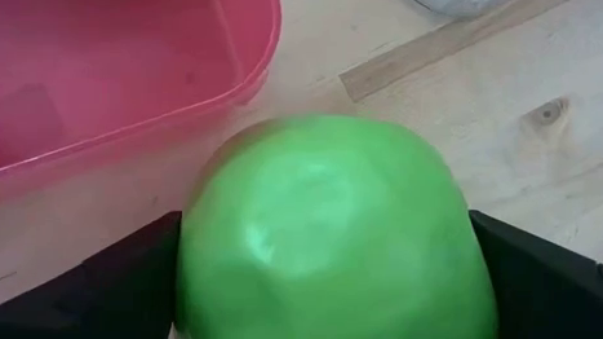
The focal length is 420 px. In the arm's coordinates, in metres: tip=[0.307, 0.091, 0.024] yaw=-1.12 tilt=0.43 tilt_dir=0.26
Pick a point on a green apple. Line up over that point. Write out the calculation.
Green apple: at (335, 293)
Going straight down, the gripper lands at: (327, 226)
Offset right in the image ≈ -0.005 m
Offset up in the image ≈ -0.008 m
Image right, in the arm's axes = (cos(yaw), sin(yaw)) = (cos(-1.12), sin(-1.12)) = (0.436, -0.900)
Image up, in the arm's axes = (-sin(yaw), cos(yaw)) = (0.900, 0.436)
Move = offset right × image right + offset up × image up = -0.005 × (0.436, -0.900) + (-0.008) × (0.900, 0.436) = (-0.009, 0.001) m
Target = tip + move = (0.307, 0.091) + (-0.009, 0.001) = (0.298, 0.092) m
Length of the move = √((-0.009)² + 0.001²) = 0.009 m
Lined up to begin with (within 0.02 m)? 0.009 < 0.02, so yes
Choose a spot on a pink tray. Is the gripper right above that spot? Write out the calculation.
Pink tray: at (69, 54)
Going straight down, the gripper lands at: (327, 226)
Offset right in the image ≈ -0.085 m
Offset up in the image ≈ 0.057 m
Image right, in the arm's axes = (cos(yaw), sin(yaw)) = (cos(-1.12), sin(-1.12)) = (0.436, -0.900)
Image up, in the arm's axes = (-sin(yaw), cos(yaw)) = (0.900, 0.436)
Move = offset right × image right + offset up × image up = -0.085 × (0.436, -0.900) + 0.057 × (0.900, 0.436) = (0.014, 0.101) m
Target = tip + move = (0.307, 0.091) + (0.014, 0.101) = (0.321, 0.192) m
Length of the move = √(0.014² + 0.101²) = 0.102 m
Lined up (within 0.02 m)? 0.102 ≥ 0.02, so no
